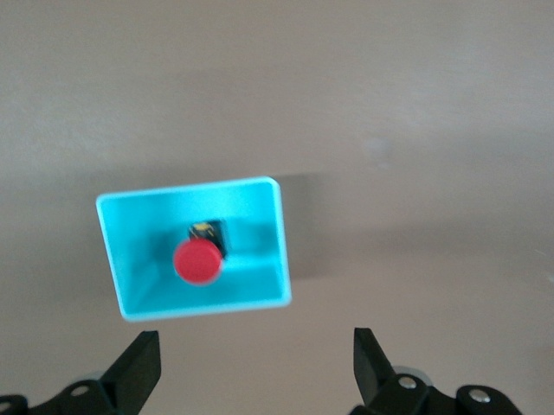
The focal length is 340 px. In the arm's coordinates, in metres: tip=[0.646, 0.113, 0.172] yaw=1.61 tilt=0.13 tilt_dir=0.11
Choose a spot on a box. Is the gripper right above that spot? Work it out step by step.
Box: pixel (260, 233)
Going straight down, the gripper lands at: (267, 234)
Error right in the image: about -0.007 m
Error up in the image: about 0.001 m
Image right, in the arm's axes = (cos(yaw), sin(yaw)) = (cos(1.61), sin(1.61)) = (-0.039, 0.999)
Image up, in the arm's axes = (-sin(yaw), cos(yaw)) = (-0.999, -0.039)
Move = error right * image right + error up * image up = -0.007 * (-0.039, 0.999) + 0.001 * (-0.999, -0.039) = (-0.001, -0.007) m
Target = tip + move = (0.646, 0.113) + (-0.001, -0.007) = (0.645, 0.106) m
Distance to move = sqrt((-0.001)^2 + (-0.007)^2) = 0.007 m
Lined up (within 0.02 m)? 0.007 < 0.02, so yes
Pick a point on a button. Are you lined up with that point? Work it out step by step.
Button: pixel (198, 260)
Going straight down, the gripper lands at: (267, 234)
Error right in the image: about -0.053 m
Error up in the image: about 0.002 m
Image right, in the arm's axes = (cos(yaw), sin(yaw)) = (cos(1.61), sin(1.61)) = (-0.039, 0.999)
Image up, in the arm's axes = (-sin(yaw), cos(yaw)) = (-0.999, -0.039)
Move = error right * image right + error up * image up = -0.053 * (-0.039, 0.999) + 0.002 * (-0.999, -0.039) = (0.000, -0.053) m
Target = tip + move = (0.646, 0.113) + (0.000, -0.053) = (0.646, 0.060) m
Distance to move = sqrt(0.000^2 + (-0.053)^2) = 0.053 m
Lined up (within 0.02 m)? 0.053 >= 0.02, so no
